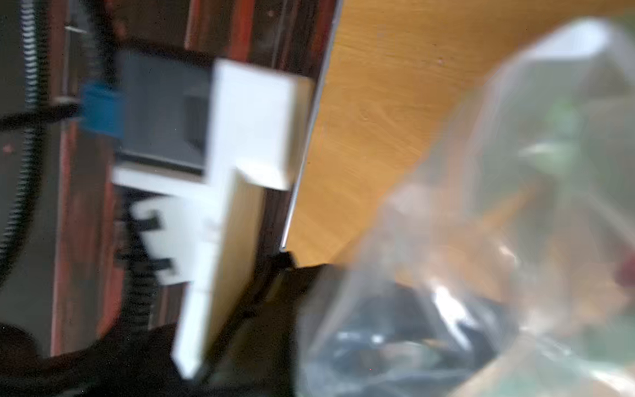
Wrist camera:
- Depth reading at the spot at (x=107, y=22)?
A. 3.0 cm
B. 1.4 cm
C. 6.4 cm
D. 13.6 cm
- D
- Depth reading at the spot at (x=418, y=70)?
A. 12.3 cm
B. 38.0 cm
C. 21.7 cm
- B
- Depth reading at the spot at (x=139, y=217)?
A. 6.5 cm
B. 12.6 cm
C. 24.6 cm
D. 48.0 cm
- B
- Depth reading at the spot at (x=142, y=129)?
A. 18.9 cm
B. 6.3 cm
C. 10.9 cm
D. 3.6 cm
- C
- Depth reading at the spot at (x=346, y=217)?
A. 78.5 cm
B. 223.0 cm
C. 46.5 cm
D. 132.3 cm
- C
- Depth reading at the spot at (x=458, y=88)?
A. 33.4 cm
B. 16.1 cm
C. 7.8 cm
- A
